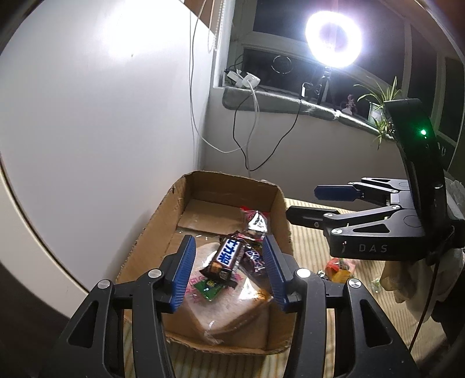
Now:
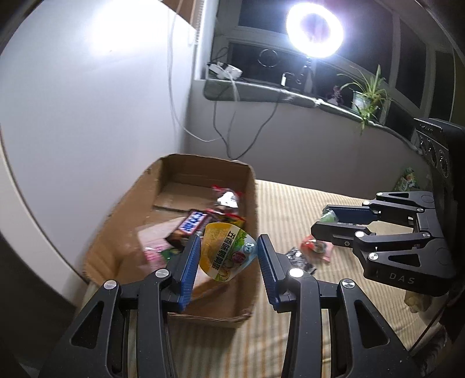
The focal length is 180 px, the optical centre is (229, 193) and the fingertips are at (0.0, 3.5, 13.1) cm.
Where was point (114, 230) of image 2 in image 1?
[139, 259]
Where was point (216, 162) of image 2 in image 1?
[243, 181]
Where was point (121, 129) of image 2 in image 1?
[143, 143]
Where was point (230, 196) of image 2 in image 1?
[259, 219]
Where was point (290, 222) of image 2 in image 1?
[316, 243]
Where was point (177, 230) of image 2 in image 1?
[214, 262]
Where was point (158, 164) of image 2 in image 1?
[182, 182]
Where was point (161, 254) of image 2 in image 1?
[195, 287]
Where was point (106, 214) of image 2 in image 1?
[128, 240]
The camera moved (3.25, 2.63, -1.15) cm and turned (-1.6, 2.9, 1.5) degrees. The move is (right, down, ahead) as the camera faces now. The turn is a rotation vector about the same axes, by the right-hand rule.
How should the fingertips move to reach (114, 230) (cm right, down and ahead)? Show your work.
In image 1: (139, 259)
Lens distortion: too large to triangulate
Depth by eye ≈ 18.3 cm
Right of the camera ≈ -14.0 cm
Down from the camera ≈ 4.5 cm
From the fingertips = (right, down, depth) - fingertips = (-14.0, 4.5, 18.3) - (0.0, 3.5, 13.1) = (-14.0, 1.0, 5.2) cm
Is that point where the fingertips would close? no
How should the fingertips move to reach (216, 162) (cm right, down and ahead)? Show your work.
In image 1: (243, 181)
Lens distortion: small
Corrected for the turn = (243, 181) rotated by (1.6, -2.9, -1.5) degrees = (234, 176)
Shift in x = 234 - 216 = 18 px
Pixels from centre = 234 - 229 = 5 px
Depth = (focal length · move right - pixels from centre · move ahead) / shift = (180 · 3.25 - 5 · (-1.15)) / 18 = (585 - (-5.75)) / 18 = 590.75 / 18 = 32.8 cm
Right of the camera = (x - centre x) · depth / focal length = (216 - 229) · 32.8 / 180 = -2.4 cm
Down from the camera = (y - centre y) · depth / focal length = (162 - 193) · 32.8 / 180 = -5.6 cm
From the fingertips = (right, down, depth) - fingertips = (-2.4, -5.6, 32.8) - (0.0, 3.5, 13.1) = (-2.4, -9.1, 19.7) cm
Is that point where the fingertips would close? no
